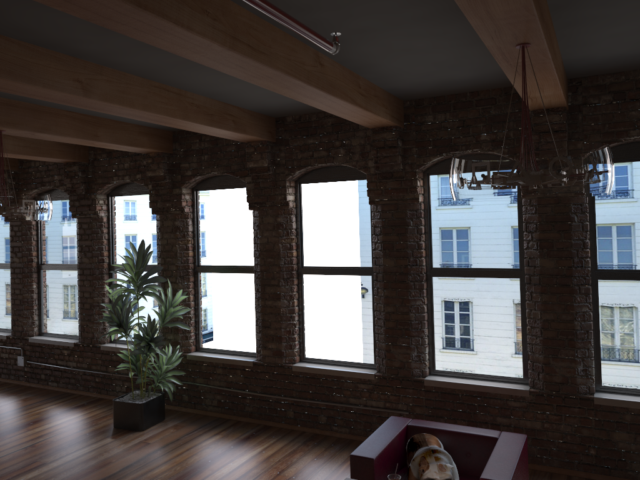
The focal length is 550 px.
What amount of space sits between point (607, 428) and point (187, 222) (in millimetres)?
4857

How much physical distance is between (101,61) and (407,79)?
2.38 metres

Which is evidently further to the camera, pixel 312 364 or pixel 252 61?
pixel 312 364

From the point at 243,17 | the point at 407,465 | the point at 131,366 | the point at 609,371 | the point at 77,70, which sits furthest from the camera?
the point at 131,366

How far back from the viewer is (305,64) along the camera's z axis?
11.9 ft

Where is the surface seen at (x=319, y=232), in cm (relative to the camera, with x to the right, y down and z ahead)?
(-1, 20, 609)

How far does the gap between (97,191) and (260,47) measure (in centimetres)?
497

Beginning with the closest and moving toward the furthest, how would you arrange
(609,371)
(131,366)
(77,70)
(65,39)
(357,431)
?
(65,39)
(77,70)
(609,371)
(357,431)
(131,366)

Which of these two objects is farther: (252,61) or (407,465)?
(407,465)

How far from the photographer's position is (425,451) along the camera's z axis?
383 centimetres

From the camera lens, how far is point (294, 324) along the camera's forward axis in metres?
6.08

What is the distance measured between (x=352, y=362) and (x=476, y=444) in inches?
75.5

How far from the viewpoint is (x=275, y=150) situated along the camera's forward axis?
6073 mm

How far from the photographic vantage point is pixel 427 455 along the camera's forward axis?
149 inches

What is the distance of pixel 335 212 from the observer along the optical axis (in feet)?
19.7

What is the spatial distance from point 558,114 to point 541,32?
81.1 inches

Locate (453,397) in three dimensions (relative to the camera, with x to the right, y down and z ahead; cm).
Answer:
(126, 173, 521)

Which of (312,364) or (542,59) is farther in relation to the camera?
(312,364)

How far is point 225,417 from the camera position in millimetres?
6382

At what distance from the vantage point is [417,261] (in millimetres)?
5424

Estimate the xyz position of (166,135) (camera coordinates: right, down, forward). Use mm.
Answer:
(-1843, -950, 6649)

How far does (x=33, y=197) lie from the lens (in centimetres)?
479

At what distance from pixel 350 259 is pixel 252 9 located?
3367mm
